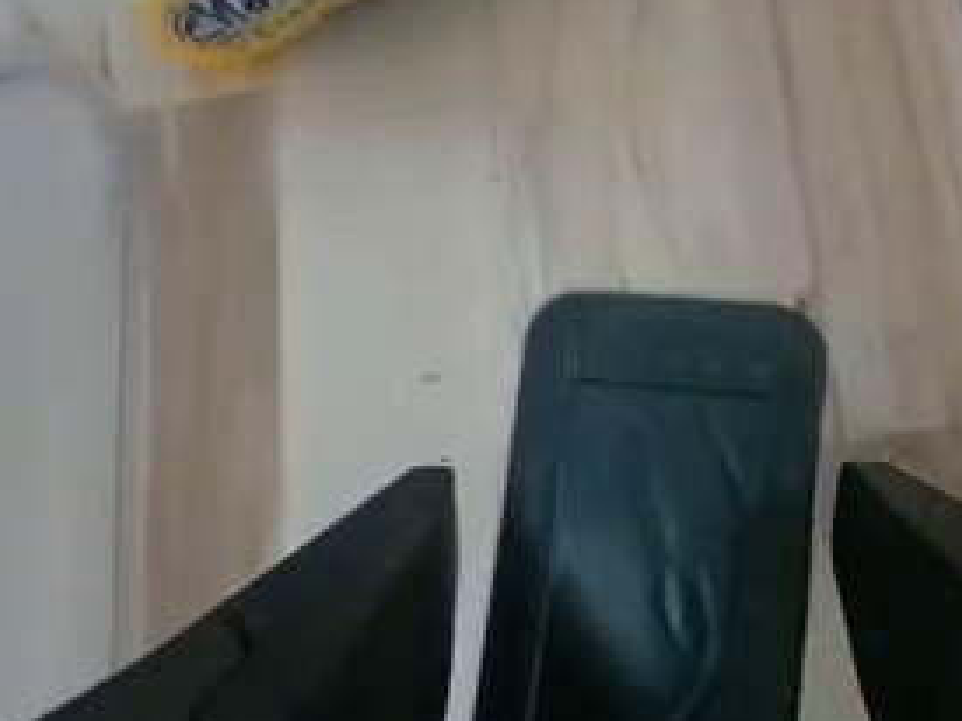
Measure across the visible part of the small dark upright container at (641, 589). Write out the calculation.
Physical size ≈ 2.9 cm
Edges: (495, 574), (807, 617)
Apparent size = √((807 - 495)² + (617 - 574)²) = 315 px
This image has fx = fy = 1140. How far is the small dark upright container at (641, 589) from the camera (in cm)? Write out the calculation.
Distance = focal length × physical size / apparent size = 1140 × 2.9 / 315 = 10.5 cm
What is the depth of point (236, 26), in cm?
21.4
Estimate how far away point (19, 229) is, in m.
0.23
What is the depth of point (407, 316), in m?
0.21
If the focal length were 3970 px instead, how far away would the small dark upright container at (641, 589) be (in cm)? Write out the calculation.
Distance = focal length × physical size / apparent size = 3970 × 2.9 / 315 = 36.5 cm
